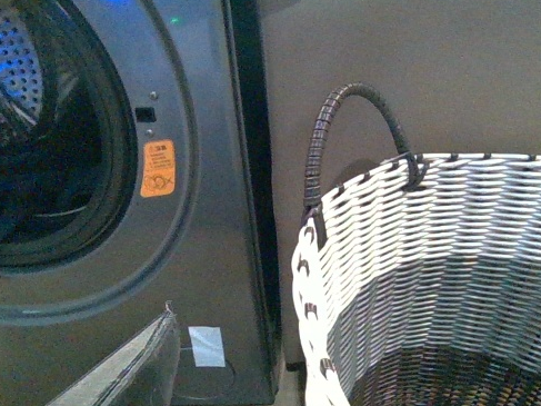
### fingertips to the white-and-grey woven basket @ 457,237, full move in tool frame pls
Right by 5.0 inches, down by 6.1 inches, forward by 11.0 inches.

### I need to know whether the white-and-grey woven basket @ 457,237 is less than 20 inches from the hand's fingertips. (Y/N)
Y.

